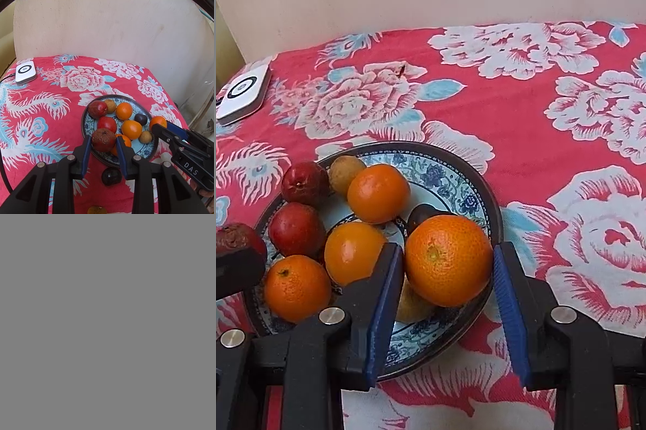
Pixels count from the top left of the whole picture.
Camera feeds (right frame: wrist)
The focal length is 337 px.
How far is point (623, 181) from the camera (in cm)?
18.0
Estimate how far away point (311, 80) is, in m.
0.331
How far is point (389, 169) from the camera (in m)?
0.175
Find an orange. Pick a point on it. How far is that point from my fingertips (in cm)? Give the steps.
Where the fingertips would meet: at (453, 258), depth ≈ 12.9 cm
Orange: at (448, 261), depth ≈ 10.9 cm
Forward = object depth − fingertip depth = 10.9 − 12.9 = -2.0 cm
Right of the fingertips ≈ -0.2 cm
Down from the fingertips ≈ -0.5 cm
Total distance = √(forward² + right² + down²) = √((-2.0)² + (-0.2)² + (-0.5)²) = 2.1 cm
